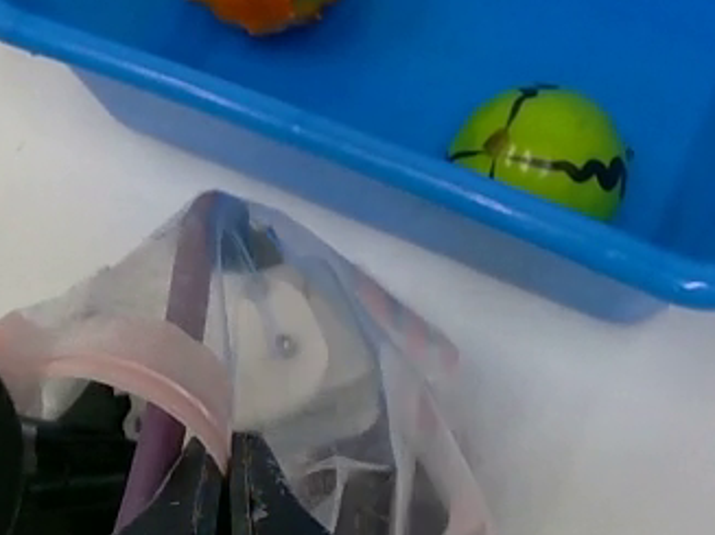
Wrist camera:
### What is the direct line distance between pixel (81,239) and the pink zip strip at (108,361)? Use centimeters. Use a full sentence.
The actual distance between pixel (81,239) and the pink zip strip at (108,361) is close to 35.8 centimeters.

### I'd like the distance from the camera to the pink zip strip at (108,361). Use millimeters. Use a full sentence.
The pink zip strip at (108,361) sits 147 millimeters from the camera.

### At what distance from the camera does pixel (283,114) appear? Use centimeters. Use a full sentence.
From the lens, pixel (283,114) is about 35.9 centimeters away.

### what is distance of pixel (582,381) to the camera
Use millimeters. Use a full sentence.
From the lens, pixel (582,381) is about 434 millimeters away.

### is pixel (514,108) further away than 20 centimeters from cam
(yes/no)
yes

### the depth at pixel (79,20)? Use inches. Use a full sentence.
Seen from the camera, pixel (79,20) lies at a depth of 18.2 inches.

